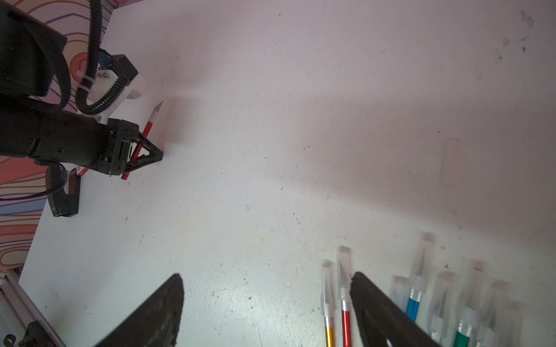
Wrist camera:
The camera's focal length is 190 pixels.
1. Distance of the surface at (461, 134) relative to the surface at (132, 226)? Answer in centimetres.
My estimate is 47.1 cm.
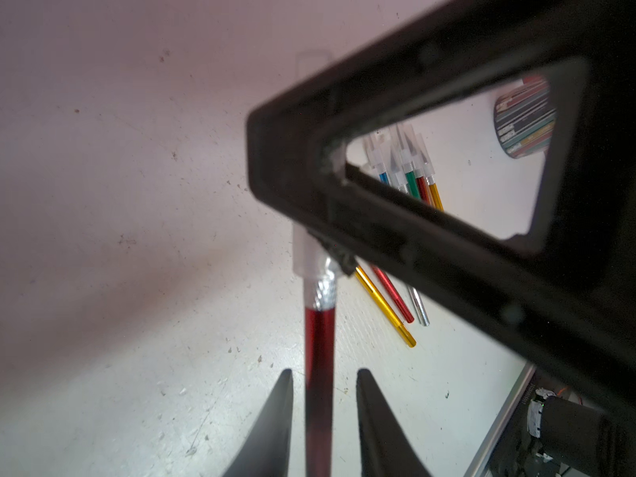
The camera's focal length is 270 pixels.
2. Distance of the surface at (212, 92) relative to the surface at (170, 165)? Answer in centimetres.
My estimate is 5.3 cm.
